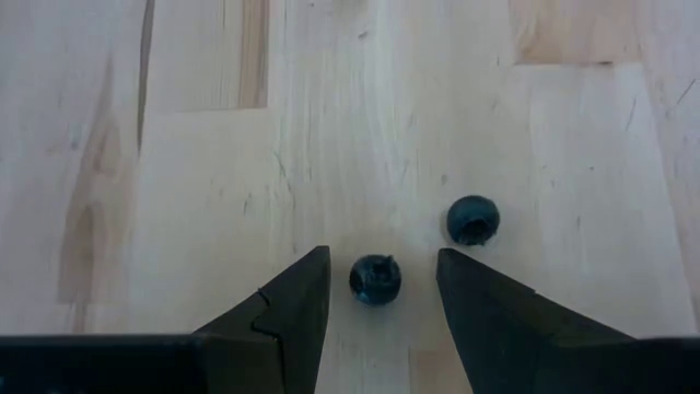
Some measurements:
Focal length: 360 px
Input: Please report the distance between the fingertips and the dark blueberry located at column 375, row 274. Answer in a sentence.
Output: Distance from the claw tips to the dark blueberry located at column 375, row 274 is estimated at 9 millimeters.
